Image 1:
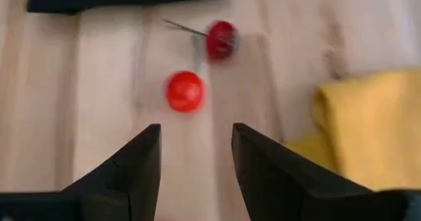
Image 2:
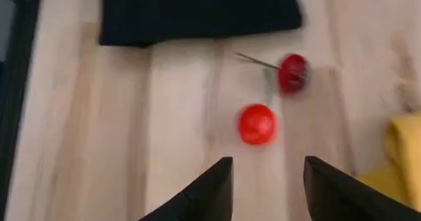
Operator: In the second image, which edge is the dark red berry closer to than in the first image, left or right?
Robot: Right
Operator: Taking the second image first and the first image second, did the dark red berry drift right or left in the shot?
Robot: Left
